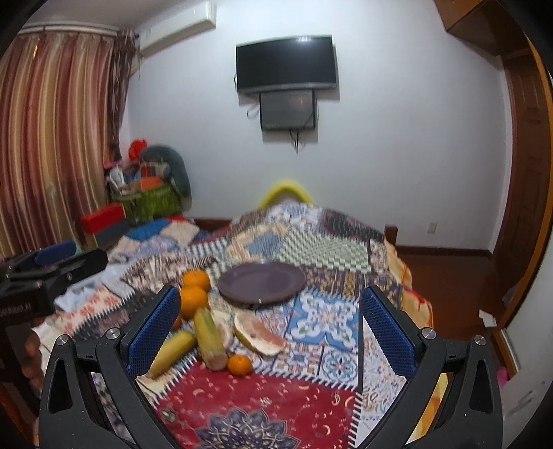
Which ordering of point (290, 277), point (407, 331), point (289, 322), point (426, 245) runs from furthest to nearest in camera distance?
point (426, 245) → point (290, 277) → point (289, 322) → point (407, 331)

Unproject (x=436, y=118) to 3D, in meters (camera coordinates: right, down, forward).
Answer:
(1.246, -0.827, 1.069)

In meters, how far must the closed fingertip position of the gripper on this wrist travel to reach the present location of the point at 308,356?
0.214

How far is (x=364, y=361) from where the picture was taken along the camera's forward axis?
0.263 meters

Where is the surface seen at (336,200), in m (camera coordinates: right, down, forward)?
(0.507, -0.216, 1.560)

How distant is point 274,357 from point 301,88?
4.984 feet

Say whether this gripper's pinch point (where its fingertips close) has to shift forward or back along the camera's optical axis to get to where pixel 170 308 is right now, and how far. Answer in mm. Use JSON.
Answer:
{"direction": "back", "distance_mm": 35}

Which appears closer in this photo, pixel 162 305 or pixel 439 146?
pixel 162 305

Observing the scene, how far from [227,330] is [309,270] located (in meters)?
0.268

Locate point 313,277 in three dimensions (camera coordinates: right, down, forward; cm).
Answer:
(10.2, 11.3, 48.8)

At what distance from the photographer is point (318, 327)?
1.080 feet

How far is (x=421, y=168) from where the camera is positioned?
1271 millimetres

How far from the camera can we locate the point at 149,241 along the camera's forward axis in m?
1.006

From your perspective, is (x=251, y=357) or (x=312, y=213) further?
(x=312, y=213)

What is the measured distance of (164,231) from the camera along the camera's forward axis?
110.3cm

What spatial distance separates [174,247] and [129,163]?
1.294m

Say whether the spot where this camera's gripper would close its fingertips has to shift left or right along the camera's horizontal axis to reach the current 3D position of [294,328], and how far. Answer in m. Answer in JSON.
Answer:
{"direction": "right", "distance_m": 0.041}

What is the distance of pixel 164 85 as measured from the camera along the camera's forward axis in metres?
1.488

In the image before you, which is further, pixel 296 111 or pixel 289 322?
pixel 296 111

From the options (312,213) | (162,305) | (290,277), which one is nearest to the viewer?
(162,305)

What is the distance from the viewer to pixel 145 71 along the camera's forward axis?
1453mm

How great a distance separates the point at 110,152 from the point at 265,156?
5.144ft

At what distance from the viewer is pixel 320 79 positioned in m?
1.165

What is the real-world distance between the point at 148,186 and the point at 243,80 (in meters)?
1.102

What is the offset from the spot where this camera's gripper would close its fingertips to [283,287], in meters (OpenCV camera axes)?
(0.028, 0.087, 0.315)

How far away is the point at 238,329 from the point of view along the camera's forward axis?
315 mm

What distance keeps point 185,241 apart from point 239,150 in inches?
34.82
